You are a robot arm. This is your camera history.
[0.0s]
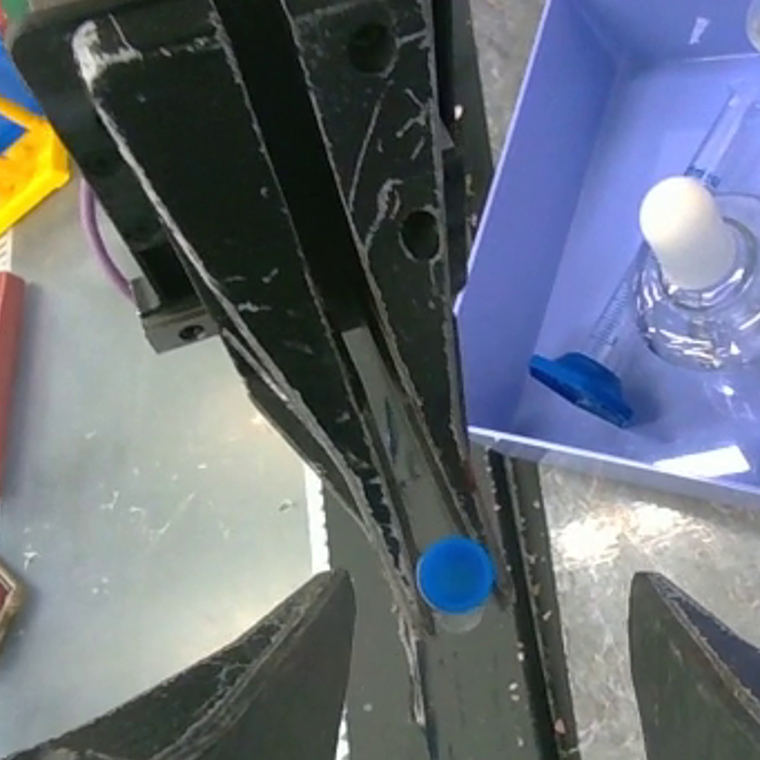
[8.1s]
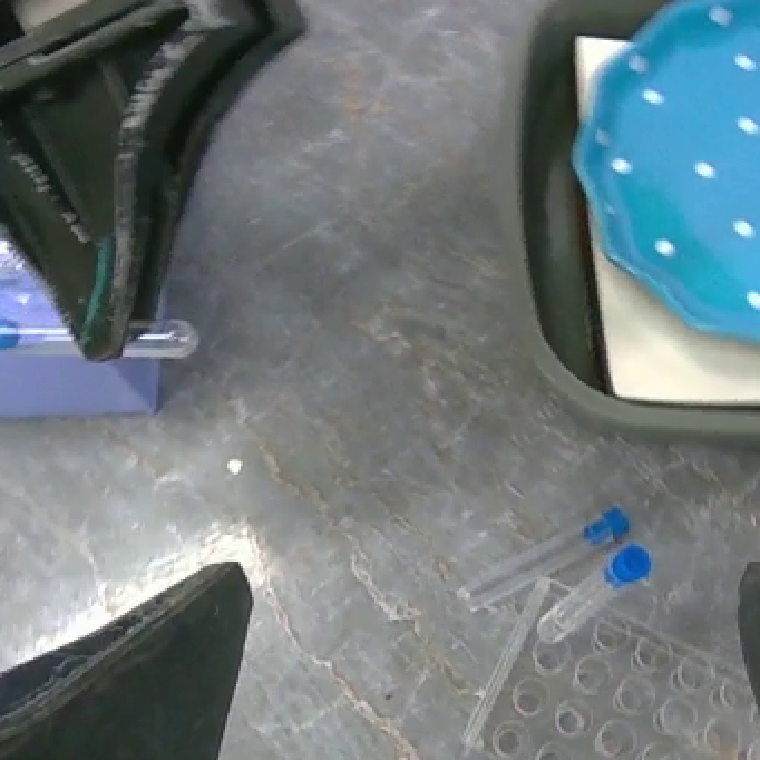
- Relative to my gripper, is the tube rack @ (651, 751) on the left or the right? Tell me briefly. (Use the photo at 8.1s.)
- The side of the gripper that the tube rack @ (651, 751) is on is the right.
